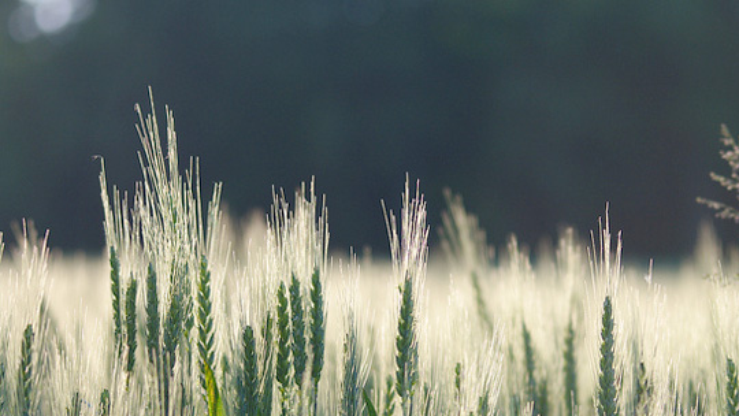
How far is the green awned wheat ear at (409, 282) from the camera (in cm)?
292.8
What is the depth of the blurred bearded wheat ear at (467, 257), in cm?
377.3
